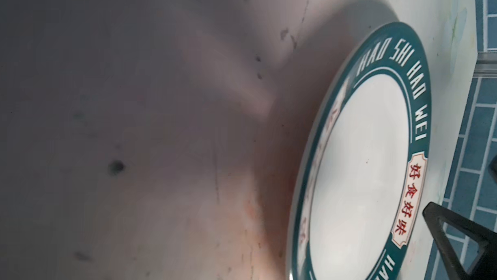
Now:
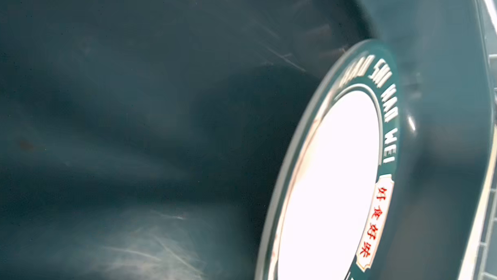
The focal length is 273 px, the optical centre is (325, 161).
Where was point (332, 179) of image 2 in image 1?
out of view
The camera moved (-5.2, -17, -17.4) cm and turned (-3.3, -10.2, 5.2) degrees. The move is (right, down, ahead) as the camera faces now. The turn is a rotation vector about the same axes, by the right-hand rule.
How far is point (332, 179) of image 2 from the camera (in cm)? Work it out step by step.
Match in image 1: out of view, so can't triangulate
Depth ≈ 16.0 cm
